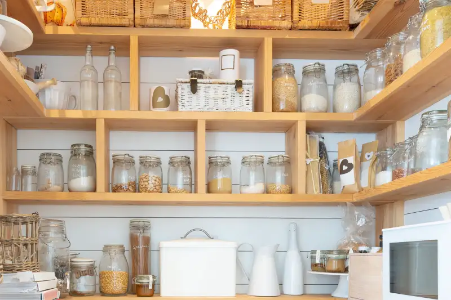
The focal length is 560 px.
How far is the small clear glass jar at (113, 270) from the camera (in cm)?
243.9
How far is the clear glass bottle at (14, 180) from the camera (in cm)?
250.2
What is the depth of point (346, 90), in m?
2.51
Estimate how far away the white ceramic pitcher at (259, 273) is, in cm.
247.1
